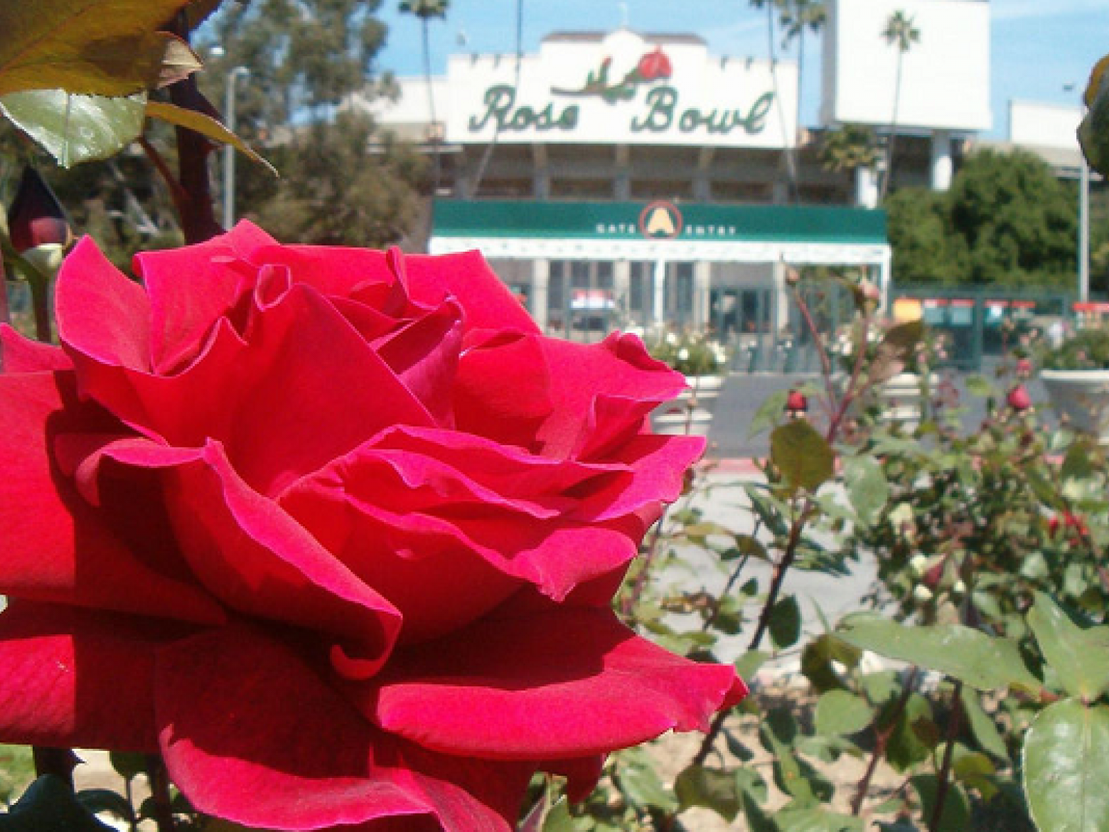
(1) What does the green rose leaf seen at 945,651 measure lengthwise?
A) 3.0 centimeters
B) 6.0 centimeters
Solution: B
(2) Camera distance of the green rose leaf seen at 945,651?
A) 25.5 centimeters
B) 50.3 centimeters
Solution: B
